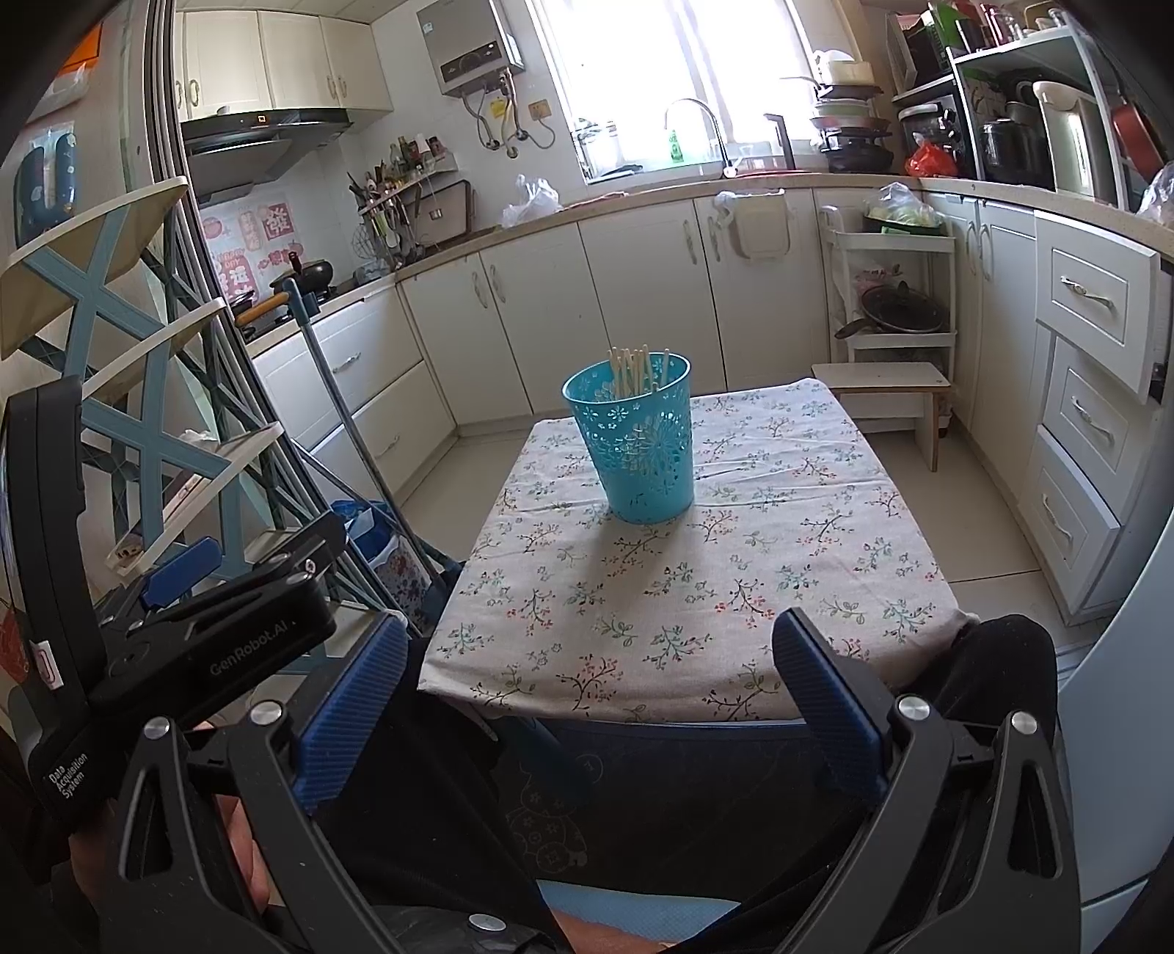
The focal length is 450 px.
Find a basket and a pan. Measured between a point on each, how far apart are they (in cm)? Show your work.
Basket: at (637, 439), depth ≈ 43.4 cm
Pan: at (899, 310), depth ≈ 99.5 cm
Offset in the image plane ≈ 96.2 cm
Depth offset = 99.5 - 43.4 = 56.1 cm
Total distance = √(offset in the image plane² + depth offset²) = √(96.2² + 56.1²) = 111.4 cm
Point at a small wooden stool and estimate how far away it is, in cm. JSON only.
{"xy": [858, 376], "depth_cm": 99.7}
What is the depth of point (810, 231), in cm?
106.7
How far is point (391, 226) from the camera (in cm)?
170.3
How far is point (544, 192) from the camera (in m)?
1.39
